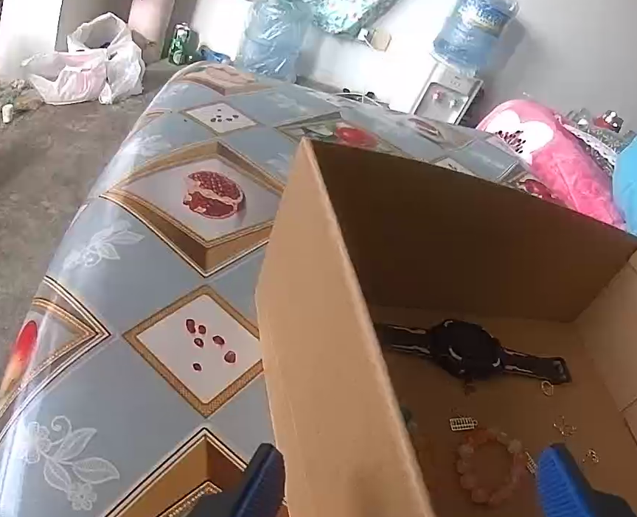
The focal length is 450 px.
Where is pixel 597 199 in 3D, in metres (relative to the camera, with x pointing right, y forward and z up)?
(0.440, 0.632, 0.113)

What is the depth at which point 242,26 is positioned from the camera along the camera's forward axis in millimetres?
1917

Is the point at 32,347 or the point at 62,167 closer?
the point at 32,347

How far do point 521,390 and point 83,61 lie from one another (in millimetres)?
1647

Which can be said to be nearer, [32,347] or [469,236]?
[32,347]

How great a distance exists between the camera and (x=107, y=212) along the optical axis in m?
0.314

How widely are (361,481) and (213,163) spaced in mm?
326

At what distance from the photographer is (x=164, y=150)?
0.388m

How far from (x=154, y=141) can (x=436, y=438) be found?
347 mm

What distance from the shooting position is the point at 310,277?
0.626 feet

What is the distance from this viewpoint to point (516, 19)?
6.132ft

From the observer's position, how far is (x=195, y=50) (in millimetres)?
1941

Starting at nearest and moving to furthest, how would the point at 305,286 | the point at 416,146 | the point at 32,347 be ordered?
the point at 305,286, the point at 32,347, the point at 416,146

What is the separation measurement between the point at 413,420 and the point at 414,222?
11.9 centimetres

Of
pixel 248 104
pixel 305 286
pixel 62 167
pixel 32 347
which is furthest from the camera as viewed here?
pixel 62 167

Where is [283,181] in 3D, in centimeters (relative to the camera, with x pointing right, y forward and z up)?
(-3.3, 40.5, 6.9)

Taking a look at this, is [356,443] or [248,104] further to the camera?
[248,104]

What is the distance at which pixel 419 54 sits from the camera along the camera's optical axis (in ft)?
6.644

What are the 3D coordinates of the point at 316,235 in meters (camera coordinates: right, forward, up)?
(-0.001, 0.189, 0.010)

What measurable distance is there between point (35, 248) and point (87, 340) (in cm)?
83.6

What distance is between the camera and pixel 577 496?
0.073 meters

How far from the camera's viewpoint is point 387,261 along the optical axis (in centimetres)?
28.9

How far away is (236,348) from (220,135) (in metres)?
0.254
